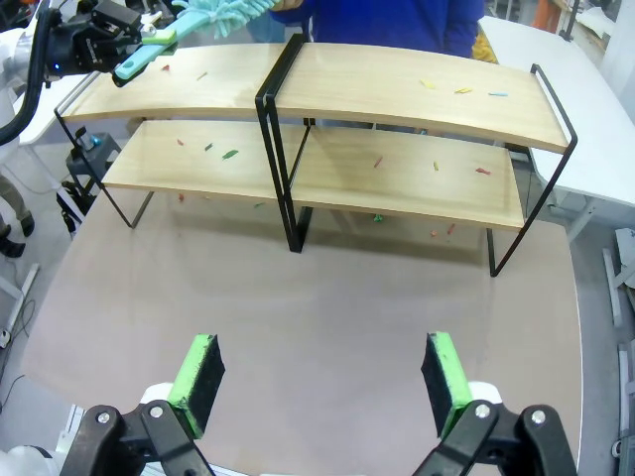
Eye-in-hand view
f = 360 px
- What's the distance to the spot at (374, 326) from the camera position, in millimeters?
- Looks like 621 mm.
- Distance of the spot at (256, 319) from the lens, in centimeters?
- 64.3 cm.
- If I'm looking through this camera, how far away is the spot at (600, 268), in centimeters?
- 138.5 cm from the camera.
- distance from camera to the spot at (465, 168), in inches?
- Approximately 23.5 in.
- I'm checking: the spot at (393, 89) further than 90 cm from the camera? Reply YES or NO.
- NO
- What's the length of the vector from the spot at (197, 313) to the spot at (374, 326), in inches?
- Roughly 13.1 in.
